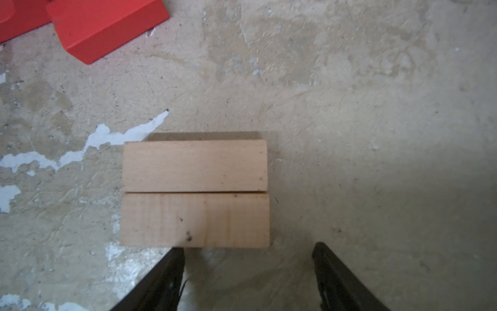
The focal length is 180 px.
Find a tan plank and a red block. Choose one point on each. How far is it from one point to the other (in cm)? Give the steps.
Tan plank: at (194, 165), depth ≈ 8.7 cm
Red block: at (95, 25), depth ≈ 9.8 cm
Gap across the image ≈ 9.4 cm
Depth gap = 9.8 − 8.7 = 1.1 cm
Straight-line distance = √(gap across the image² + depth gap²) = √(9.4² + 1.1²) = 9.5 cm
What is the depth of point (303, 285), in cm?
9.7
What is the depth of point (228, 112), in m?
0.107
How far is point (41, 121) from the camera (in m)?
0.109
